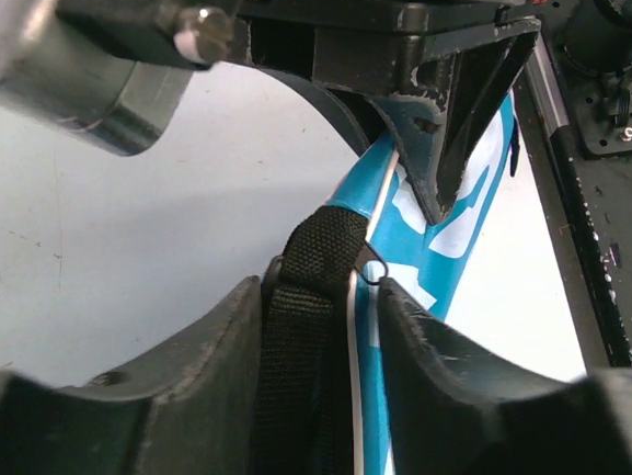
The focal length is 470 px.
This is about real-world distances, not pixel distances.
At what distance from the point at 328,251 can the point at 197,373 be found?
68 mm

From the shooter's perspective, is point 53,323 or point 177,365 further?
point 53,323

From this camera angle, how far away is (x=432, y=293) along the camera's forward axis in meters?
0.209

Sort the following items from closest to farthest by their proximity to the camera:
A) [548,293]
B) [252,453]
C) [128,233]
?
1. [252,453]
2. [548,293]
3. [128,233]

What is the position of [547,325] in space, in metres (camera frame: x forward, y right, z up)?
(0.351, 0.174, -0.066)

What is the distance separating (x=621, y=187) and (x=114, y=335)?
16.50 inches

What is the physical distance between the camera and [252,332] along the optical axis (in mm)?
116

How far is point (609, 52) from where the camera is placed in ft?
1.205

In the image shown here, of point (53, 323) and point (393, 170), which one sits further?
point (53, 323)

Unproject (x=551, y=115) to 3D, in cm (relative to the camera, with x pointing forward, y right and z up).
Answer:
(39.9, 20.3, 10.5)

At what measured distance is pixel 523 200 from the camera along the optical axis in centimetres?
37.5

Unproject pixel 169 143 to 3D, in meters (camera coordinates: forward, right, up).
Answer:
(0.406, -0.127, 0.081)

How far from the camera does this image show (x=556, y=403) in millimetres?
38

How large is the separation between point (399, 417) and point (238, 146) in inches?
13.25

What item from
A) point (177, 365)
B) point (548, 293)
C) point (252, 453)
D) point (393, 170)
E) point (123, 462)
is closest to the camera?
point (123, 462)

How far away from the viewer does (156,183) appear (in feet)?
1.302

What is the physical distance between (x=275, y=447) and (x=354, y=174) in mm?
84

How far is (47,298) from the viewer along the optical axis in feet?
1.227

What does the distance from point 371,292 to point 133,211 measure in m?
0.303

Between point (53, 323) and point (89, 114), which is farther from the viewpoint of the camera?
point (53, 323)

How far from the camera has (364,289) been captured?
0.141m

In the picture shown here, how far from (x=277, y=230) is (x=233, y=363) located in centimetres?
28.8

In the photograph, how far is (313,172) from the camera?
0.392m
